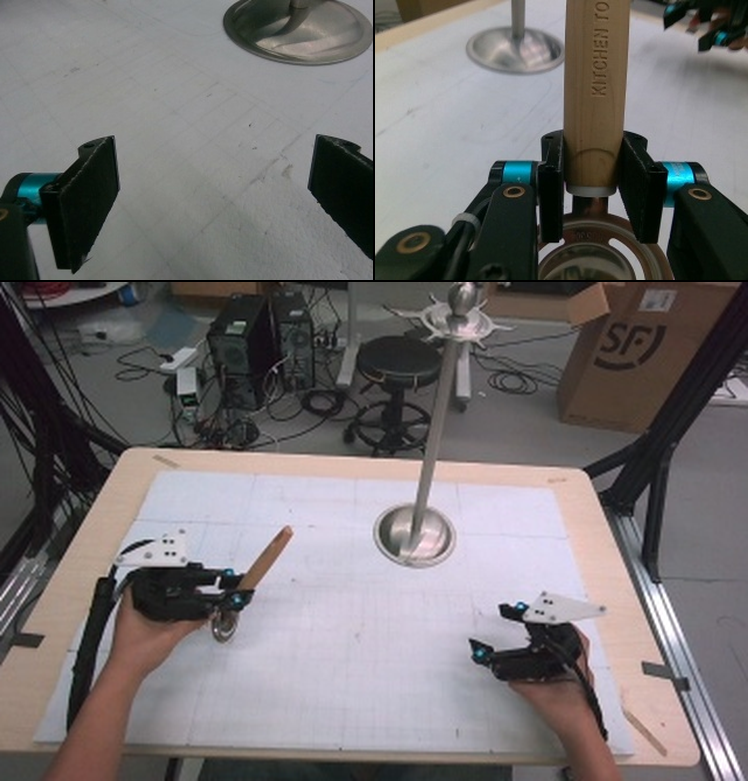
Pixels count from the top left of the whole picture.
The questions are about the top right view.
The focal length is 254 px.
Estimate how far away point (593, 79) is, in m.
0.090
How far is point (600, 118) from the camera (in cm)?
9.2
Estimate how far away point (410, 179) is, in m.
0.205
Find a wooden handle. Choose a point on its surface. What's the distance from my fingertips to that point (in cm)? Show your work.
Where the fingertips would meet: pixel (588, 156), depth ≈ 11.4 cm
Wooden handle: pixel (594, 87), depth ≈ 9.0 cm
Ahead = object depth - fingertip depth = 9.0 - 11.4 = -2.4 cm
Right of the fingertips ≈ 0.0 cm
Down from the fingertips ≈ -2.6 cm
Total distance = √(ahead² + right² + down²) = √((-2.4)² + 0.0² + (-2.6)²) = 3.5 cm
